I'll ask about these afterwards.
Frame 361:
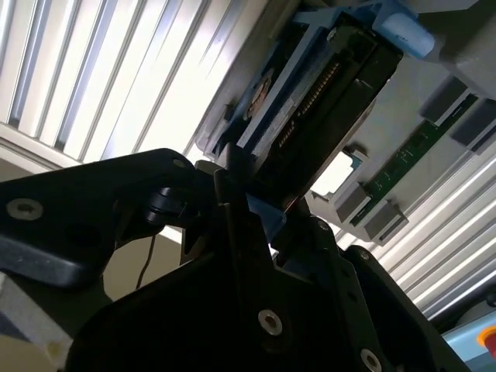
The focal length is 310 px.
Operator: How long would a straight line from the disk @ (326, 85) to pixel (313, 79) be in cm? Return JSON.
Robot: {"value_cm": 0.5}
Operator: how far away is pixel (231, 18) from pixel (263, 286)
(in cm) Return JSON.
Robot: {"value_cm": 21.0}
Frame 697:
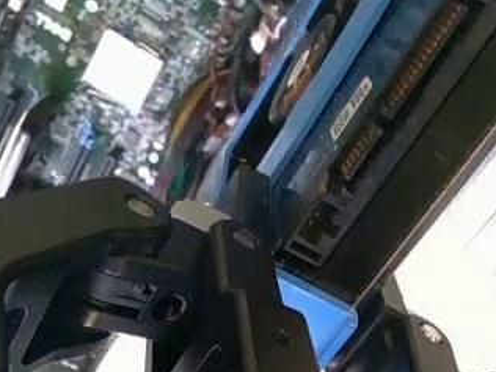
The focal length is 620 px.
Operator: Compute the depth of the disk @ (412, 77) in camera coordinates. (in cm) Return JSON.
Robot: {"value_cm": 11.5}
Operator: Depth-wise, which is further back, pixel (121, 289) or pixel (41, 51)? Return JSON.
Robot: {"value": "pixel (41, 51)"}
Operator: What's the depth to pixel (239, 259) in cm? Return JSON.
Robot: {"value_cm": 10.4}
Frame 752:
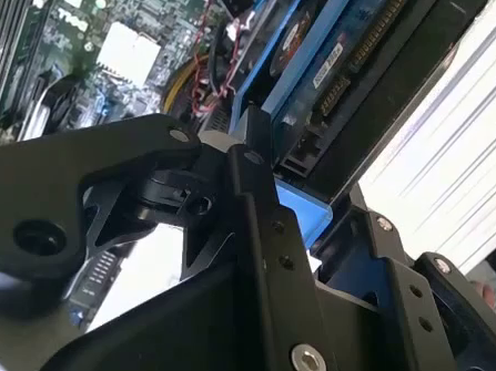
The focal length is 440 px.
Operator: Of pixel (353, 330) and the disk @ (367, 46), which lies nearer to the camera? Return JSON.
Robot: {"value": "pixel (353, 330)"}
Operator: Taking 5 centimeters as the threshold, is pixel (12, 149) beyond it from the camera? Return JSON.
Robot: {"value": true}
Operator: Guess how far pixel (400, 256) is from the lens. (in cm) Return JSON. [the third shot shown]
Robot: {"value_cm": 10.8}
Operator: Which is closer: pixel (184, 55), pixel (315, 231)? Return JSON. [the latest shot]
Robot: {"value": "pixel (315, 231)"}
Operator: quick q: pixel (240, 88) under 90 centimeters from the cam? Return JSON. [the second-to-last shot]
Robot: {"value": true}
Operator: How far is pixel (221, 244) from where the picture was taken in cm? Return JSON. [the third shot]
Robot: {"value_cm": 9.7}
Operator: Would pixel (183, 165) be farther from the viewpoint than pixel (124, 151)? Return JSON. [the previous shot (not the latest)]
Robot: {"value": false}
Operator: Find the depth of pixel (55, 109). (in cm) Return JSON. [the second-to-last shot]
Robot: {"value_cm": 48.0}
